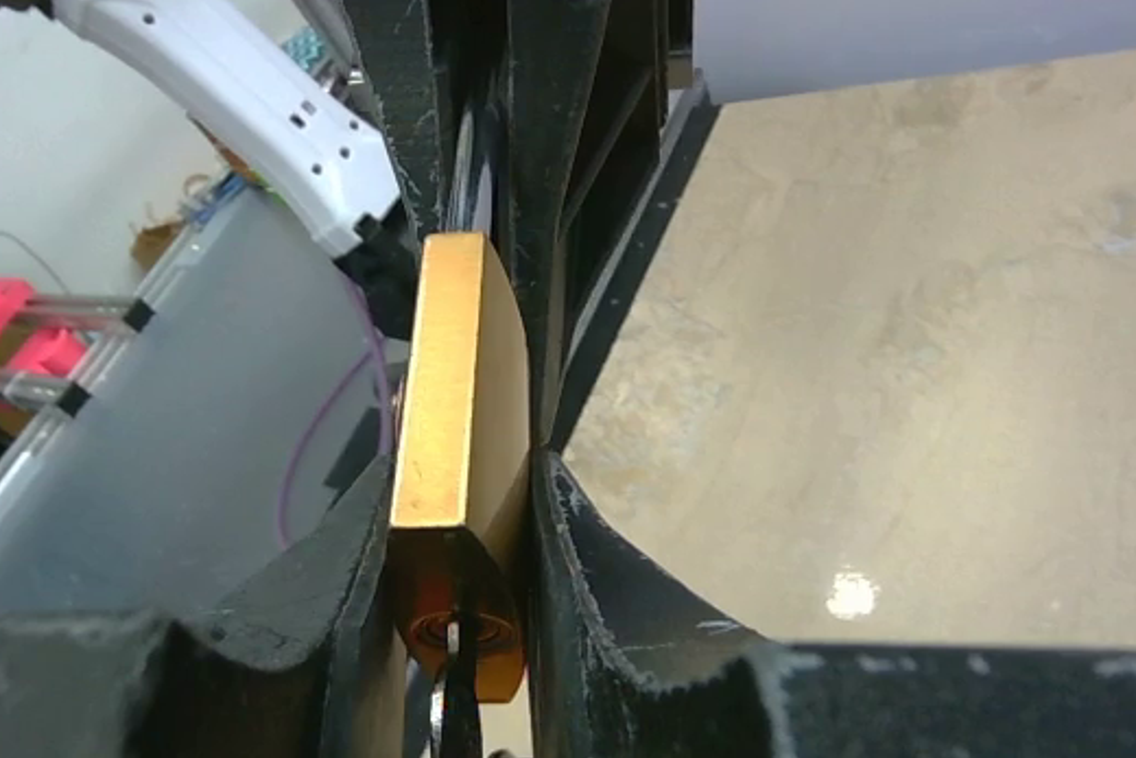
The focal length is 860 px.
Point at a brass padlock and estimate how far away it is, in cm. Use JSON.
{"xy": [464, 440], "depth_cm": 9.4}
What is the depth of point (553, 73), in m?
0.138
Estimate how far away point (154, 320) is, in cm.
88.5
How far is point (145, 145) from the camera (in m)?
2.361
